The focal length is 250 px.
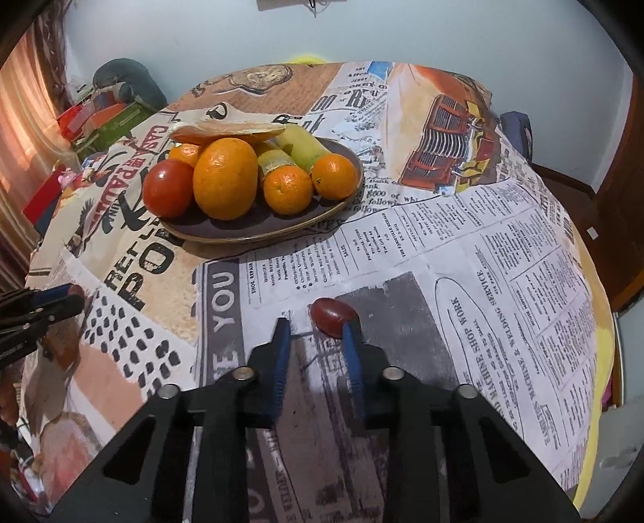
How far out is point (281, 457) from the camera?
9.8 centimetres

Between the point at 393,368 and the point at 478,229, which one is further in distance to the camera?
the point at 478,229

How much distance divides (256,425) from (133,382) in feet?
0.389

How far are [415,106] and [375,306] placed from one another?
0.295 meters

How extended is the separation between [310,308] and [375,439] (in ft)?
0.275

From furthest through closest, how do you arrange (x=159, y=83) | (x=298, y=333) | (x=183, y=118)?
(x=159, y=83) → (x=183, y=118) → (x=298, y=333)

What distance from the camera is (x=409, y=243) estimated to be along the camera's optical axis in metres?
0.164

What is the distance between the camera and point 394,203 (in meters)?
0.186

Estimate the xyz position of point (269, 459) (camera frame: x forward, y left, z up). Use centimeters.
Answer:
(9.8, 2.3, -9.8)

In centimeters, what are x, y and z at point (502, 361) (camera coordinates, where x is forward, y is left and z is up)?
(10.9, -11.2, -5.6)

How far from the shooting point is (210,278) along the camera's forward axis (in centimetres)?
16.3

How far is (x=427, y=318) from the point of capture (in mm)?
134

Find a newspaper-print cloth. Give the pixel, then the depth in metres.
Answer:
[462, 262], 0.149 metres

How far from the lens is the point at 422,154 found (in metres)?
0.231

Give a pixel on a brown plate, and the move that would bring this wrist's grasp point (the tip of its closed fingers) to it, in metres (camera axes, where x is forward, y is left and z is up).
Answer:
(281,229), offset (0.027, 0.022, 0.060)

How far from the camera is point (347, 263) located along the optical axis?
0.531ft

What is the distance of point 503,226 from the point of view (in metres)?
0.160

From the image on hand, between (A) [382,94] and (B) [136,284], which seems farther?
(A) [382,94]

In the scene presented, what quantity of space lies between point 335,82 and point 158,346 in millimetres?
473

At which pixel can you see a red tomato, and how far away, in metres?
(168, 188), 0.153 metres
